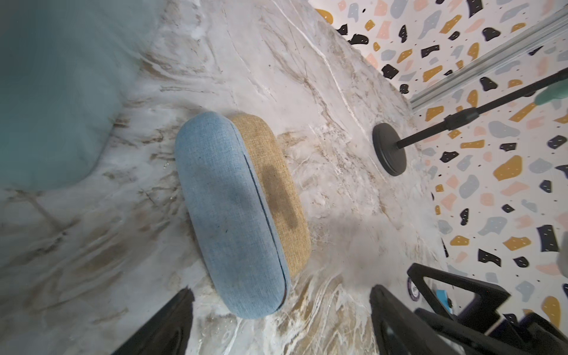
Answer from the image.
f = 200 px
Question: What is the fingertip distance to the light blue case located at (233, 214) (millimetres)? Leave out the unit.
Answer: 70

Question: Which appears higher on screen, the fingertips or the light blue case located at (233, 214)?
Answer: the light blue case located at (233, 214)

